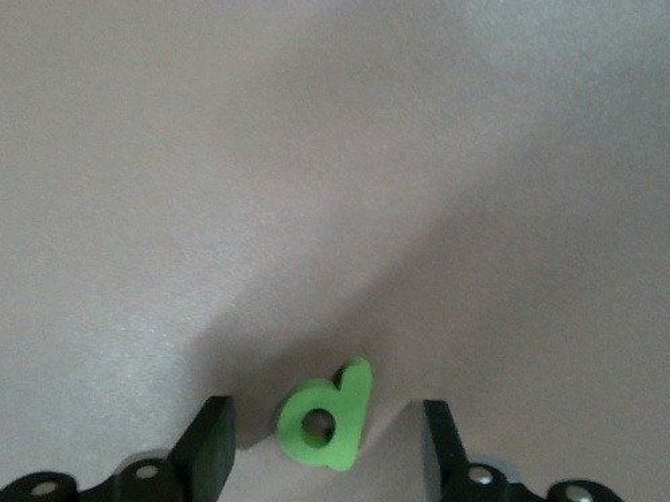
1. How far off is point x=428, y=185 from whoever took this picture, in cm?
15.2 cm
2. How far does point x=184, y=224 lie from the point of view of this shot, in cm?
15.6 cm
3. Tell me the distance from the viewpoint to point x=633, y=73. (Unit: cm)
14.6 cm
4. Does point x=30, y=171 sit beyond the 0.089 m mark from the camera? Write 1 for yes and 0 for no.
1
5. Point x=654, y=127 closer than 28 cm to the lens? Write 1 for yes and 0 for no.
1
